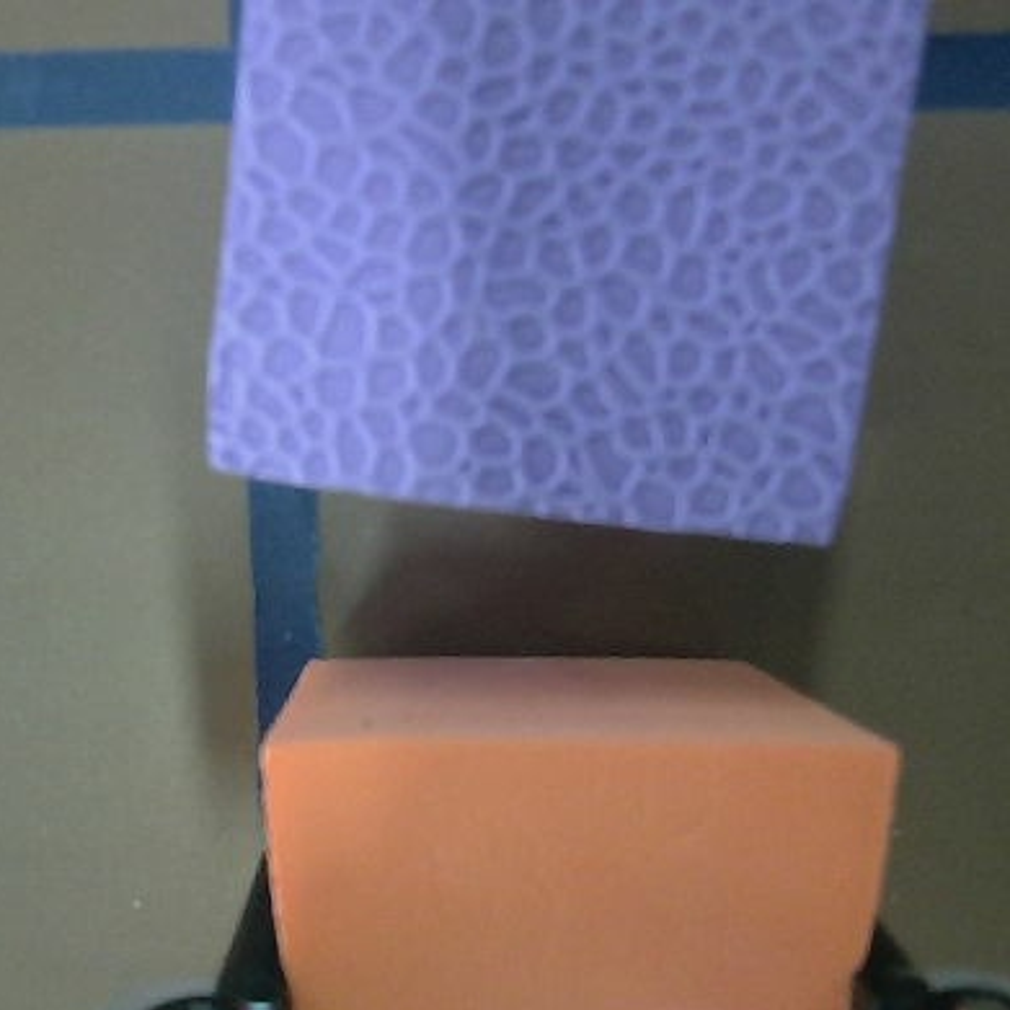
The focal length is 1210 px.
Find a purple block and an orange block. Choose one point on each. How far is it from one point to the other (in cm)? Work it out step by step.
Purple block: pixel (569, 259), depth ≈ 10.6 cm
Orange block: pixel (582, 957), depth ≈ 11.9 cm
Gap in the image plane ≈ 6.5 cm
Depth gap = 11.9 − 10.6 = 1.3 cm
Distance = √(gap in the image plane² + depth gap²) = √(6.5² + 1.3²) = 6.6 cm
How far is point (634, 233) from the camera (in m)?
0.106
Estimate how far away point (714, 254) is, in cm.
10.6
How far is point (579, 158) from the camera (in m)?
0.105
